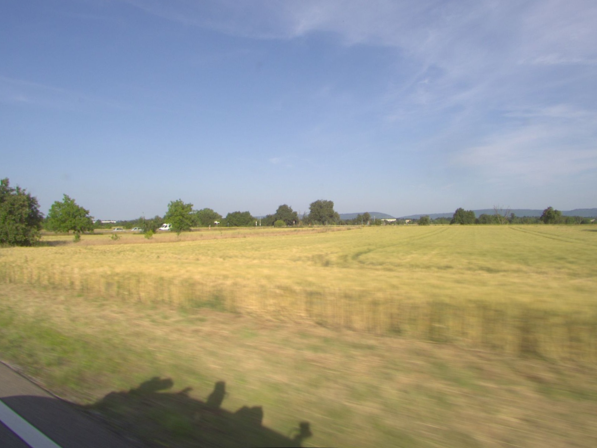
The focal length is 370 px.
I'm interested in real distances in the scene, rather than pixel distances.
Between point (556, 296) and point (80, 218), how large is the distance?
79.2 meters

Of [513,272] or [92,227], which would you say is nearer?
[513,272]

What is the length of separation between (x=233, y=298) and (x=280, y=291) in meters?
1.02

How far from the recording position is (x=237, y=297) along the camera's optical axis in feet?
24.1

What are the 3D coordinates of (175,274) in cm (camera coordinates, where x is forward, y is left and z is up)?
(858, 291, -114)

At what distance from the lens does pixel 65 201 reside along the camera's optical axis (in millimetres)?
69172

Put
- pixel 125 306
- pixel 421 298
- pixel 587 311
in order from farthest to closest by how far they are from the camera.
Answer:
pixel 125 306, pixel 421 298, pixel 587 311

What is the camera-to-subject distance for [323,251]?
70.5 feet

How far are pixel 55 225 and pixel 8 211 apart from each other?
4816 cm

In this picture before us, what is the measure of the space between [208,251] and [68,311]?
15.0m

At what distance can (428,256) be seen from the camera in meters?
18.5

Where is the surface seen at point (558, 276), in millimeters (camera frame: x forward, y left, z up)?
(11189, -7864, -1538)

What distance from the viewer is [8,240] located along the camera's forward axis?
26.7 metres

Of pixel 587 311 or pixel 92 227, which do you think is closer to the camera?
pixel 587 311

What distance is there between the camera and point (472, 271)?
486 inches

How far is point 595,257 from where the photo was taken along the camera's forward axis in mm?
17065

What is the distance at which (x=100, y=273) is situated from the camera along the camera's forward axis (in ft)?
31.0

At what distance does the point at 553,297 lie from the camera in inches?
241

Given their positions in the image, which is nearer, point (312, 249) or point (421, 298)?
point (421, 298)

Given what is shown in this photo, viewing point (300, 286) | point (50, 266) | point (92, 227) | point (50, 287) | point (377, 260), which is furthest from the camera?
point (92, 227)

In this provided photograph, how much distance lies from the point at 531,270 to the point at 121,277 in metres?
12.8

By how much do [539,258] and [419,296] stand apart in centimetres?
1407

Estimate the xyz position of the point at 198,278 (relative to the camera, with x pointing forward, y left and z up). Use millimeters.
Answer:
(8030, 2209, -1163)
